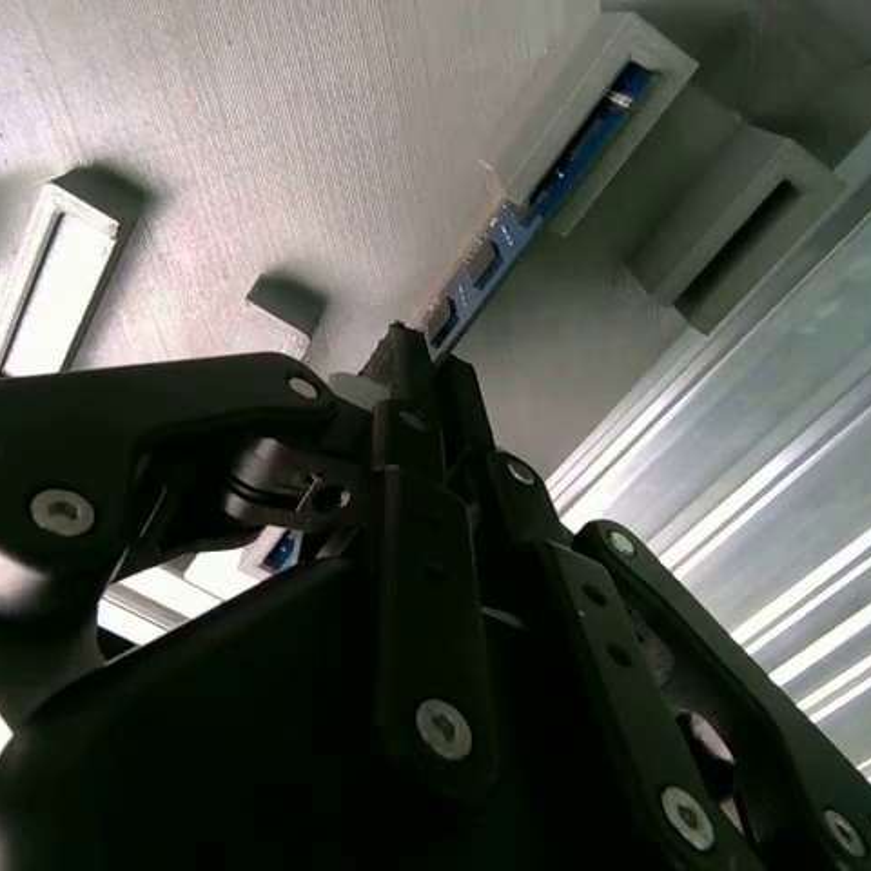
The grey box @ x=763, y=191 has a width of 0.9 inches.
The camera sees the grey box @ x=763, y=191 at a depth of 5.1 inches.
